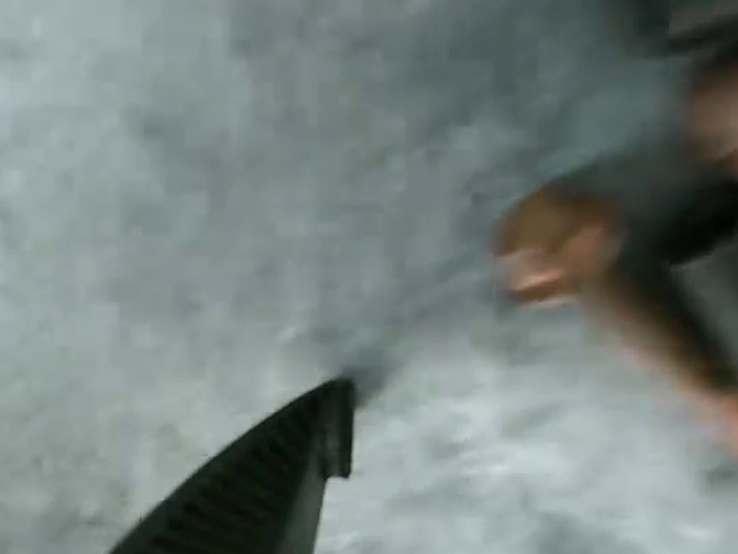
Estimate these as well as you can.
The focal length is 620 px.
**Question:** Out of the point at (544,545) and the point at (135,234), which one is the farther away?
**Answer:** The point at (544,545) is more distant.

**Question:** Given the point at (322,216) and the point at (105,480), return the one farther from the camera.
**Answer:** The point at (105,480) is further away.

**Question:** How do the point at (630,421) and the point at (698,72) compare, which is closer to the camera?
**Answer:** the point at (698,72)

